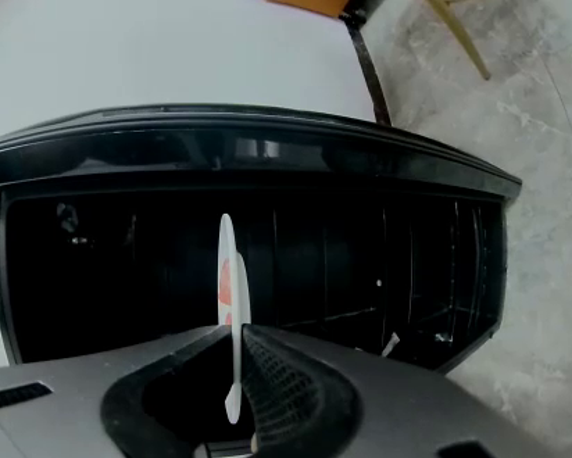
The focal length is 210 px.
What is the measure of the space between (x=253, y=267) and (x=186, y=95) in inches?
21.90

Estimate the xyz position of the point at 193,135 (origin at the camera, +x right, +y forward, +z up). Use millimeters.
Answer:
(-71, 146, 76)

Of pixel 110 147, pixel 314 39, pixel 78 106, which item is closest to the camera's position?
pixel 110 147

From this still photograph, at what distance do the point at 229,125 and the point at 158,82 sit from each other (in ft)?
2.040

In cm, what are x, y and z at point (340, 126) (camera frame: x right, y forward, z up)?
(5.3, 18.4, 9.3)

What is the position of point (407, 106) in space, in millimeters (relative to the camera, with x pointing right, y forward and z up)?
(514, 754, 482)

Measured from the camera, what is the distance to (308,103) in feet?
2.205

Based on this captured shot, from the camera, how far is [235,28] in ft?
1.922

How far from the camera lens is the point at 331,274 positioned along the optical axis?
22.74 inches

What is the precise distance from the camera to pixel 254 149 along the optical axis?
0.564 feet

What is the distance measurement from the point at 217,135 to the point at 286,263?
413mm

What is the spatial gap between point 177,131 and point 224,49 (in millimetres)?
710

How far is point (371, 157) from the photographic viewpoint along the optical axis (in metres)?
0.215

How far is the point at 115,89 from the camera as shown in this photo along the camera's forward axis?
1.450ft

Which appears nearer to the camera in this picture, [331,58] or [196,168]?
[196,168]

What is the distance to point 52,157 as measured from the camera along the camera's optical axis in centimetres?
10.8

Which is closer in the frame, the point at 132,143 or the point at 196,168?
the point at 132,143

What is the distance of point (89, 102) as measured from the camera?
408mm

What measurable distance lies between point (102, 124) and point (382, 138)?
10.28 inches

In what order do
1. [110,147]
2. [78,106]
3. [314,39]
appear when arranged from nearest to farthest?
[110,147] < [78,106] < [314,39]

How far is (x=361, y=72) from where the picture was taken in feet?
2.595

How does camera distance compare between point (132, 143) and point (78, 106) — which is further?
point (78, 106)

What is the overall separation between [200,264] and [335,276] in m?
0.359
